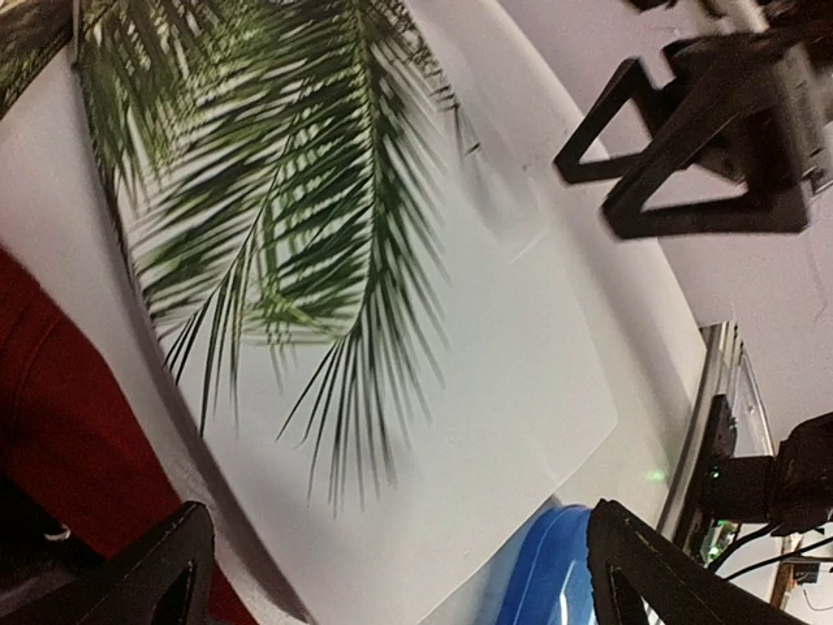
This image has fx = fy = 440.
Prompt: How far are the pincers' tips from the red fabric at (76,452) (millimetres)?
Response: 94 mm

